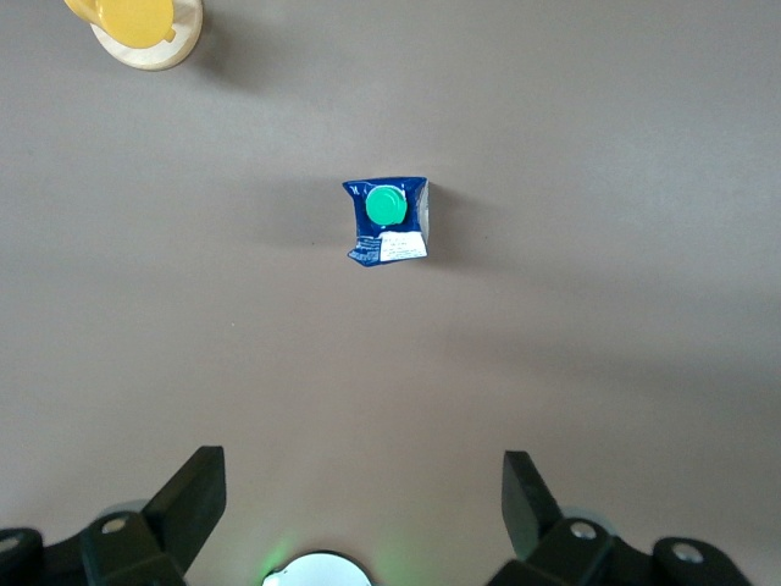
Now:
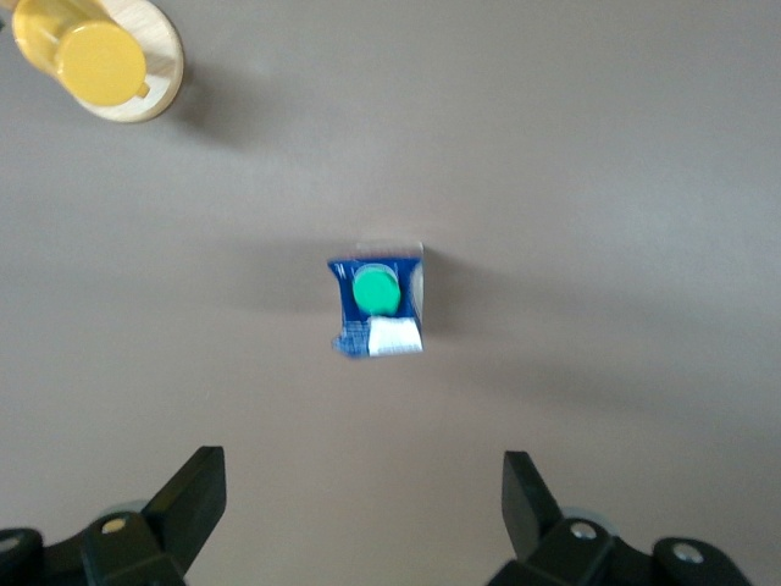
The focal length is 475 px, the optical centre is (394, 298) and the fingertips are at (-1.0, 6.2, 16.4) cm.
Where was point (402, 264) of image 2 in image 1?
[408, 184]
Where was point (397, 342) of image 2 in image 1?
[404, 250]
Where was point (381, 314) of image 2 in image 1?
[391, 227]
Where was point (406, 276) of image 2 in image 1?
[413, 195]
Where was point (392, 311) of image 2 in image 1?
[399, 224]
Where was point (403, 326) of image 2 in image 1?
[410, 237]
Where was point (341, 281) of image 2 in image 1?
[355, 199]
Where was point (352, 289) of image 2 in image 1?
[365, 207]
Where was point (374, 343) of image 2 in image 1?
[384, 253]
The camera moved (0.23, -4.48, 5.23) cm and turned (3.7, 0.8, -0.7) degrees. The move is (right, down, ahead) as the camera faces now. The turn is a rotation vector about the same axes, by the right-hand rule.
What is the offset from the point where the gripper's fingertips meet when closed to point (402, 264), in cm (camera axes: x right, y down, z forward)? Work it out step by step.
Match in image 1: (408, 184)
Lens distortion: small
Without the rotation = (408, 184) rotated by (-3.7, -0.8, 0.7) degrees = (402, 216)
Disparity in y = 216 − 264 = -48 px
Pixels from centre = 216 − 298 = -82 px
Depth = (focal length × move down − pixels from centre × move ahead) ÷ disparity = (475 × (-4.48) − (-82) × 5.23) ÷ (-48) = (-2128 − (-428.86)) ÷ (-48) = -1699.14 ÷ (-48) = 35.4 cm
Right of the camera = (x − centre x) × depth ÷ focal length = (402 − 394) × 35.4 ÷ 475 = 0.6 cm
Down from the camera = (y − centre y) × depth ÷ focal length = (264 − 298) × 35.4 ÷ 475 = -2.5 cm
Offset = (right, down, depth) − fingertips = (0.6, -2.5, 35.4) − (-1.0, 6.2, 16.4) = (1.6, -8.7, 19.0) cm
Is that point where the fingertips would close? no
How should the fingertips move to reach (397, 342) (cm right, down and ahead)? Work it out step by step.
Match in image 1: (404, 250)
Lens distortion: small
Without the rotation = (404, 250) rotated by (-3.7, -0.8, 0.7) degrees = (398, 281)
Disparity in y = 281 − 342 = -61 px
Pixels from centre = 281 − 298 = -17 px
Depth = (focal length × move down − pixels from centre × move ahead) ÷ disparity = (475 × (-4.48) − (-17) × 5.23) ÷ (-61) = (-2128 − (-88.91)) ÷ (-61) = -2039.09 ÷ (-61) = 33.4 cm
Right of the camera = (x − centre x) × depth ÷ focal length = (397 − 394) × 33.4 ÷ 475 = 0.2 cm
Down from the camera = (y − centre y) × depth ÷ focal length = (342 − 298) × 33.4 ÷ 475 = 3.1 cm
Offset = (right, down, depth) − fingertips = (0.2, 3.1, 33.4) − (-1.0, 6.2, 16.4) = (1.2, -3.1, 17.0) cm
Is that point where the fingertips would close? no
